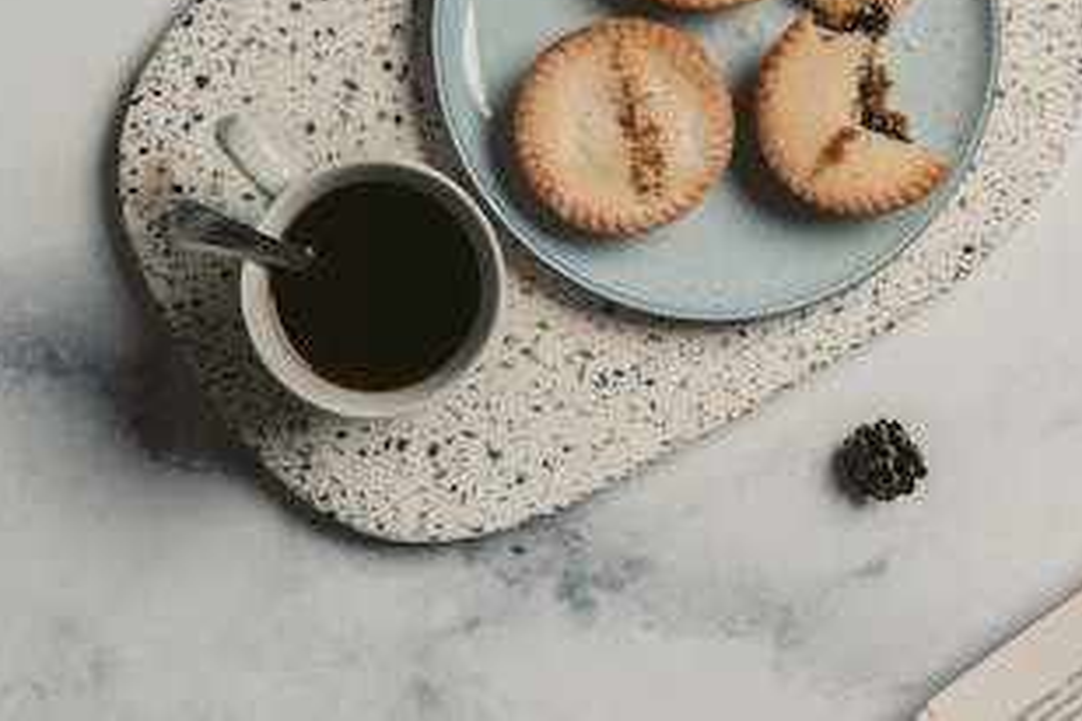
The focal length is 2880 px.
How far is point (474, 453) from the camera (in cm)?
89.7
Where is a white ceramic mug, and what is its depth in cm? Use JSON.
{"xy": [288, 211], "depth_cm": 84.6}
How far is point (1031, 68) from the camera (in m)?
0.915
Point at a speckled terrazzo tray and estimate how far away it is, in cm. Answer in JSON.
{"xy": [379, 96], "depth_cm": 89.6}
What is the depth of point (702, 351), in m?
0.900
